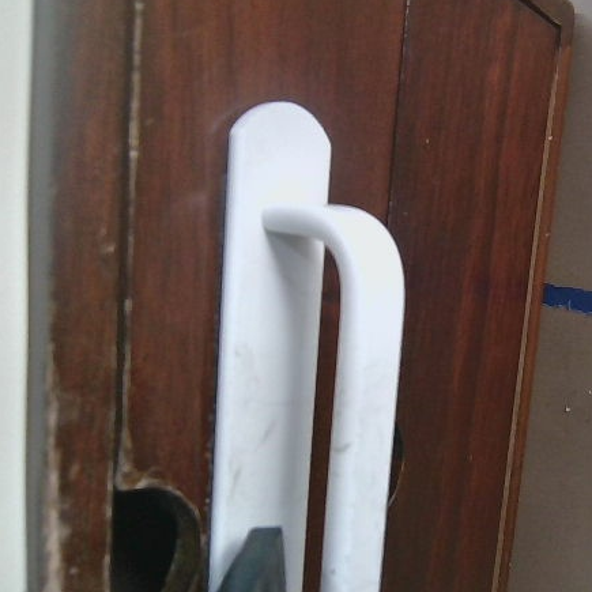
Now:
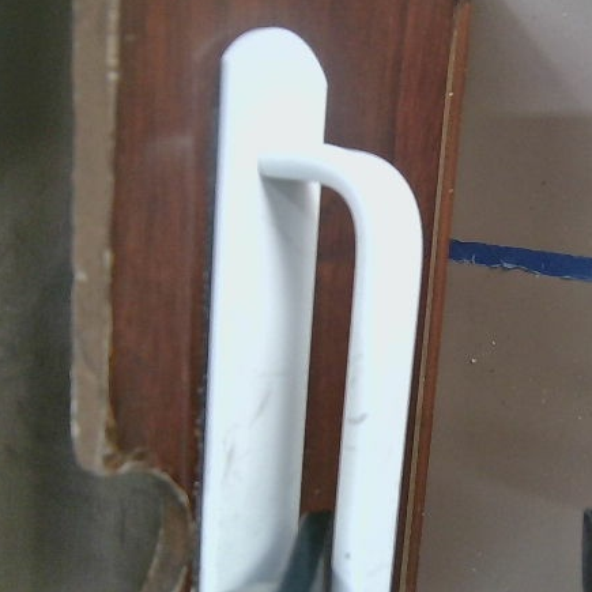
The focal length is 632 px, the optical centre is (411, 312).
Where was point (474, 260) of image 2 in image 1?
[570, 306]
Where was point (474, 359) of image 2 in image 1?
[568, 409]
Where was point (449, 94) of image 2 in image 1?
[549, 138]
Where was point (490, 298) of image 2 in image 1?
[587, 347]
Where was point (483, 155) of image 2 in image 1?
[582, 200]
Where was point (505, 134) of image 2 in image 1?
out of view
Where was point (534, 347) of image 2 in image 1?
out of view
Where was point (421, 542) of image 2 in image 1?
out of view
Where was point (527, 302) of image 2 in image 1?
out of view
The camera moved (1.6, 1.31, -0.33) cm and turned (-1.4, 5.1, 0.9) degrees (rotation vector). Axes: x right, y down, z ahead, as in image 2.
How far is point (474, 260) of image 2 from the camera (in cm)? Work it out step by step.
Match in image 1: (570, 306)
Lens distortion: small
With the camera's turn undone = (570, 306) rotated by (1.4, -5.1, -0.9) degrees = (511, 289)
Shift in x = 511 - 474 = 37 px
Pixels from centre = 511 - 411 = 100 px
Depth = (focal length * move right - pixels from centre * move ahead) / shift = (632 * 1.6 - 100 * (-0.33)) / 37 = (1011.2 - (-33)) / 37 = 1044.2 / 37 = 28.2 cm
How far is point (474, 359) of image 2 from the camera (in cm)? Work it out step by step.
Match in image 1: (568, 409)
Lens distortion: small
With the camera's turn undone = (568, 409) rotated by (1.4, -5.1, -0.9) degrees = (510, 390)
Shift in x = 510 - 474 = 36 px
Pixels from centre = 510 - 411 = 99 px
Depth = (focal length * move right - pixels from centre * move ahead) / shift = (632 * 1.6 - 99 * (-0.33)) / 36 = (1011.2 - (-32.67)) / 36 = 1043.87 / 36 = 29.0 cm
